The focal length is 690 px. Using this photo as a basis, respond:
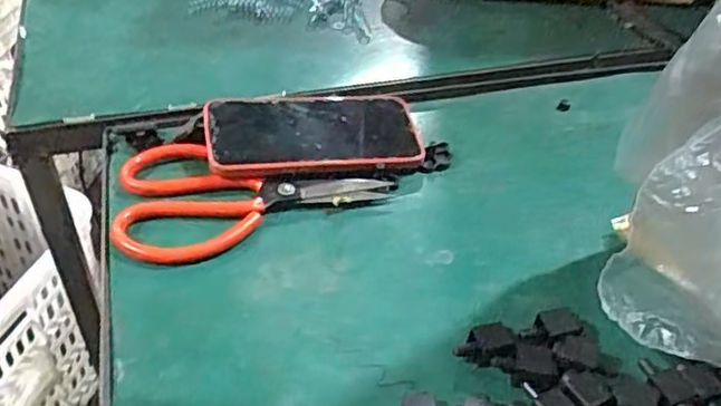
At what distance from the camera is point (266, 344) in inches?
15.83

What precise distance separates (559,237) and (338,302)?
0.160m

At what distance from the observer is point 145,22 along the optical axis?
2.284 ft

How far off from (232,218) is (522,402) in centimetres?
22.3

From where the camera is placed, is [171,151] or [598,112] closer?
[171,151]

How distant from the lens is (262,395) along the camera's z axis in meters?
0.379

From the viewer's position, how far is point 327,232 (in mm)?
473

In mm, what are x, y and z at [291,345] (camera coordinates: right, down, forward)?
(-40, 83, 402)

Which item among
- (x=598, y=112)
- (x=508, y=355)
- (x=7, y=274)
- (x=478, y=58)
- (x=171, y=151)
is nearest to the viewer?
(x=508, y=355)

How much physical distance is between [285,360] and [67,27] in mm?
460

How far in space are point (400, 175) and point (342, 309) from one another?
129mm

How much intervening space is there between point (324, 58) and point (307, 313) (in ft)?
0.973

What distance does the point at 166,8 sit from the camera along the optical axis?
70.2 cm

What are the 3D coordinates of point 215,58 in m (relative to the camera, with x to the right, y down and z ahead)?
(-0.137, -0.137, 0.650)

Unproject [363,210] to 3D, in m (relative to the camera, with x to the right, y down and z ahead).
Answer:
(0.002, 0.005, 0.488)

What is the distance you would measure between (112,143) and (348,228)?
20.2 centimetres

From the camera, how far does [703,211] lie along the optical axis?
0.320m

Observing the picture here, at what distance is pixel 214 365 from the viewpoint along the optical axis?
15.42 inches

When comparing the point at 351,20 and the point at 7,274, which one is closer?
the point at 351,20

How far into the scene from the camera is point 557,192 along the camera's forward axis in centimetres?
50.3

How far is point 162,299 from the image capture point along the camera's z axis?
0.426m

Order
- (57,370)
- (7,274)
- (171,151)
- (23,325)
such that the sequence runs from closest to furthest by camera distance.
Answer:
1. (171,151)
2. (23,325)
3. (57,370)
4. (7,274)

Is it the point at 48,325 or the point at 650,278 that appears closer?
the point at 650,278
